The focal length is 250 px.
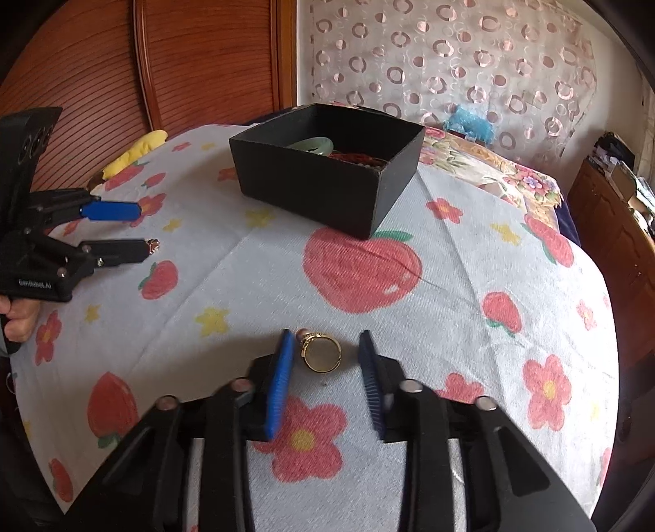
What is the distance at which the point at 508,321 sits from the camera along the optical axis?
0.135 metres

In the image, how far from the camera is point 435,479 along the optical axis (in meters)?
0.040

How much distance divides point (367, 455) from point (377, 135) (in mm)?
260

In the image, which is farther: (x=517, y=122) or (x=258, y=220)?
(x=517, y=122)

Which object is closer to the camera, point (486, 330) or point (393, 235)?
point (486, 330)

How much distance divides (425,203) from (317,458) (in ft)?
0.689

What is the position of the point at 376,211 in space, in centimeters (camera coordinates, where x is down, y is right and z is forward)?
(-4.2, 3.2, 15.9)

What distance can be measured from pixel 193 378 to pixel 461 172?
3.424 ft

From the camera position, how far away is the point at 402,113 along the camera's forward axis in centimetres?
163.7

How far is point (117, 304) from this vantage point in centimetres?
13.9

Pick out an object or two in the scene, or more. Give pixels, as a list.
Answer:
- gold ring (321, 351)

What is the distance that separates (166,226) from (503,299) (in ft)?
0.913

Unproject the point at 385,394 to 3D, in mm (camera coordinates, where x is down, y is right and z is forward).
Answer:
(39, 19, 75)

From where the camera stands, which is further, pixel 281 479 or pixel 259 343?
pixel 259 343

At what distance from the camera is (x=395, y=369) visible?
8.9 cm

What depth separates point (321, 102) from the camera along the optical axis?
1.851 m

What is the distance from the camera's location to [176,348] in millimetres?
124

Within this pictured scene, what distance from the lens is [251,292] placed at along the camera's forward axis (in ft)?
0.489
